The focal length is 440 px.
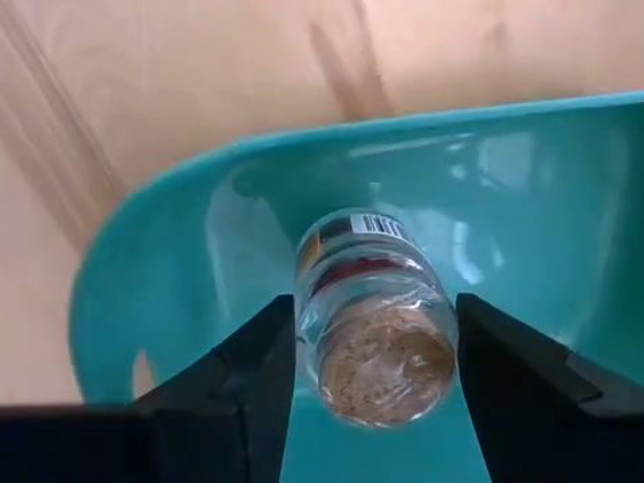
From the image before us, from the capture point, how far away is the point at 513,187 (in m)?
0.175

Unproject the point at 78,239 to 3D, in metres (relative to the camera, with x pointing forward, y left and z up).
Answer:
(0.159, 0.087, 0.001)

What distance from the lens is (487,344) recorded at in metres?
0.086

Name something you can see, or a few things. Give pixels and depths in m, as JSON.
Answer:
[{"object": "teal bin", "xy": [179, 255], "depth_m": 0.162}]

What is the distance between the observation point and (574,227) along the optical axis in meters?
0.187

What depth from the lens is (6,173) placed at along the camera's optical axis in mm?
146

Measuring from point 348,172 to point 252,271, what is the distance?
0.054m

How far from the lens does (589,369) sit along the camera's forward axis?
65mm

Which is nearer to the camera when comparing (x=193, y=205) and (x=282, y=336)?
(x=282, y=336)

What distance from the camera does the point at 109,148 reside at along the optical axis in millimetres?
148

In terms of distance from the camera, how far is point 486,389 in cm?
8.8

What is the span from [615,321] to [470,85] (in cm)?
12.8

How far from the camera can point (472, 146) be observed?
165 millimetres

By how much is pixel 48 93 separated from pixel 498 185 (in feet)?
0.529

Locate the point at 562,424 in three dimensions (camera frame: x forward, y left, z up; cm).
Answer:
(6.3, -3.6, -2.7)

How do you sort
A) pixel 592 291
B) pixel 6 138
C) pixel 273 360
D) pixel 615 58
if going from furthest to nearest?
pixel 592 291 > pixel 615 58 > pixel 6 138 > pixel 273 360

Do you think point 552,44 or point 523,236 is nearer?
point 552,44
